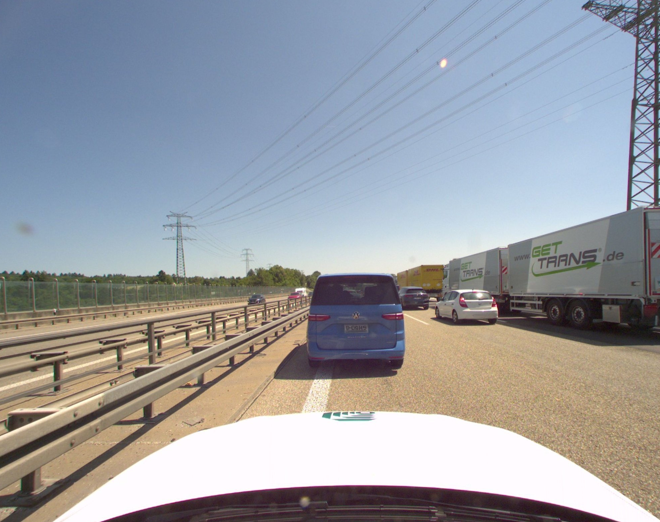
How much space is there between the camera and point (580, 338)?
8938 millimetres

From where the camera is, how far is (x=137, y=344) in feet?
24.4

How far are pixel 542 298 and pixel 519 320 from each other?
4.96 ft

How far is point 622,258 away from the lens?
30.3 ft

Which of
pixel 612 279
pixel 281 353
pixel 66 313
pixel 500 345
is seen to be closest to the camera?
pixel 281 353

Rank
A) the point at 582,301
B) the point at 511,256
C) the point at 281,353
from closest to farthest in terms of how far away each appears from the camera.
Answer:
the point at 281,353
the point at 582,301
the point at 511,256

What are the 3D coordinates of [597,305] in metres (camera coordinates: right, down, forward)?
(8.90, 1.47, 10.29)

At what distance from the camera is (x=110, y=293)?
33.3m

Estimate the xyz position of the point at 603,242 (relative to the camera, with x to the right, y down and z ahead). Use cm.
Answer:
(863, -57, 991)

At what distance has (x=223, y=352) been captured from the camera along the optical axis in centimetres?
505

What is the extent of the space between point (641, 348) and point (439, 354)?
489cm

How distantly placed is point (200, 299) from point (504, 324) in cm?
4876

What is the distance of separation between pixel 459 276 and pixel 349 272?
1877 cm

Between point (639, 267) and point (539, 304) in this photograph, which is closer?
point (639, 267)

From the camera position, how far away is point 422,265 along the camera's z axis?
116 ft

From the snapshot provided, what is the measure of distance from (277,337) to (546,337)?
8212 millimetres

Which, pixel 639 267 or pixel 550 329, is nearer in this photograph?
pixel 639 267

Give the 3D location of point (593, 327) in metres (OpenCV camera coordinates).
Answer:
(8.93, 2.20, 10.39)

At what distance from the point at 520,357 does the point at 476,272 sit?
45.8 ft

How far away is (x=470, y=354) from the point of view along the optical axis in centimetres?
708

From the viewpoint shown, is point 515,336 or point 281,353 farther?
point 515,336

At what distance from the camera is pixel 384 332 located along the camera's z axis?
5649mm

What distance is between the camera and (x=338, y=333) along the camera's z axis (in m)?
5.64
